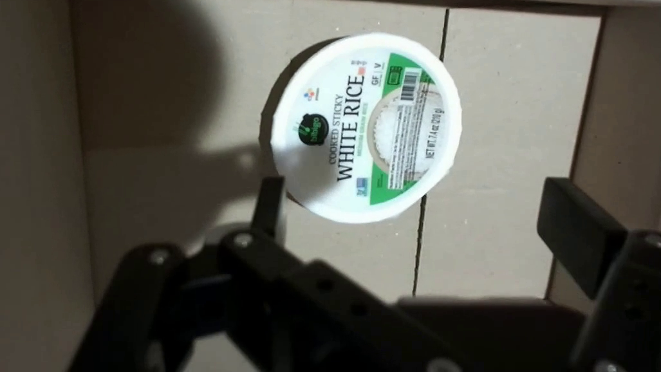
Is the round white rice tub more than 30cm wide, edge to edge?
no
Depth of the round white rice tub from the viewer? Reply in plain English.
The picture puts the round white rice tub at a depth of 33.3cm.
